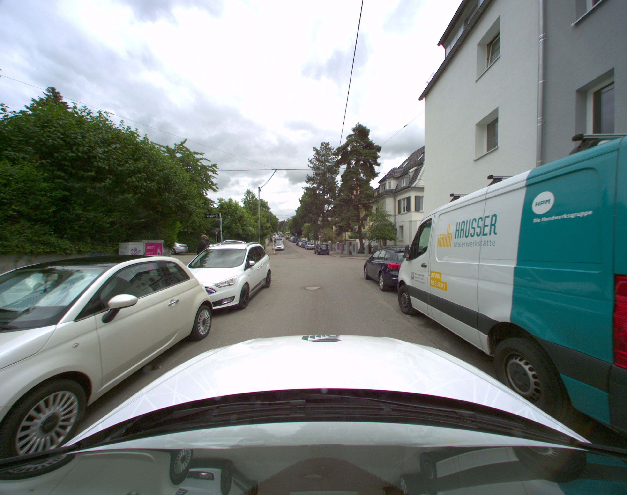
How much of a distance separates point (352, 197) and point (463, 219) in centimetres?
3283

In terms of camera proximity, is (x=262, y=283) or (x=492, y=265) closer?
(x=492, y=265)

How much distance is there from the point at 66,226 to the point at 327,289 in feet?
25.9

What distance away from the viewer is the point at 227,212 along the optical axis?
28.1 meters

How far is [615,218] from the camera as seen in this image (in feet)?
4.99

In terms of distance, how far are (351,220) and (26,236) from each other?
26.9m

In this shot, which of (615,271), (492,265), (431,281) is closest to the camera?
(615,271)

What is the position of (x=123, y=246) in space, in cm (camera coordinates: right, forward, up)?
(-663, 800, -2)

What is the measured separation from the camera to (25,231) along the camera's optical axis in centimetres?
548

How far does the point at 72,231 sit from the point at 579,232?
10.2m

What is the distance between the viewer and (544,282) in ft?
6.35

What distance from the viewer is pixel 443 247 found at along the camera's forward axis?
367 centimetres

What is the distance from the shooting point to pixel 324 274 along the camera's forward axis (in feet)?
39.1

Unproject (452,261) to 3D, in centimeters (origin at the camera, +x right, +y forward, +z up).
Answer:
(194, 338, -21)

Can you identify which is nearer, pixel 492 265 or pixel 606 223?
pixel 606 223

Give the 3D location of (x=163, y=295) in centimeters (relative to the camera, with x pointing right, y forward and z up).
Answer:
(-205, 313, -65)

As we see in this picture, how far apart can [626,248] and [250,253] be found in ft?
27.0

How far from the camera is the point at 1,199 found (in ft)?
17.3

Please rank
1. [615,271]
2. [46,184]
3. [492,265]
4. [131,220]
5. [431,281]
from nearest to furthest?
[615,271] → [492,265] → [431,281] → [46,184] → [131,220]

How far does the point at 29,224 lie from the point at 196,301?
5.33m

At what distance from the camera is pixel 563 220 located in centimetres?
186

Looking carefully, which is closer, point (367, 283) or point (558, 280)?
point (558, 280)

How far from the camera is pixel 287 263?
18.2 meters
